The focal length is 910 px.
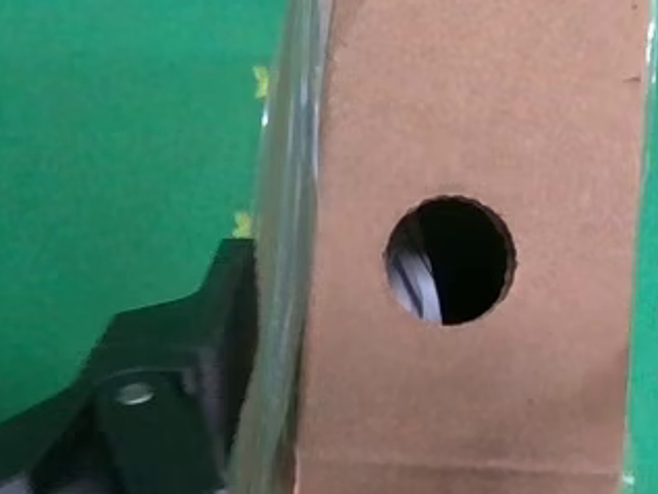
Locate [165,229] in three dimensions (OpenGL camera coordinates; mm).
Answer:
(-62, 7, -357)

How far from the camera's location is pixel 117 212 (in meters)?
0.36

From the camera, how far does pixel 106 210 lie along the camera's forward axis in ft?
1.17

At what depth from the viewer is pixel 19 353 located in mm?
354

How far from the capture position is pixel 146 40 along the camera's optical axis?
0.36 m

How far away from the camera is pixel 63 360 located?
0.35 meters

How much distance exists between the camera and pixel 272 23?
1.185 feet

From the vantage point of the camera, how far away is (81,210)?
35.6 centimetres

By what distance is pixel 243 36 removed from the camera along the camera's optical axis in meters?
0.36

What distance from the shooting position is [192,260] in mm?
357
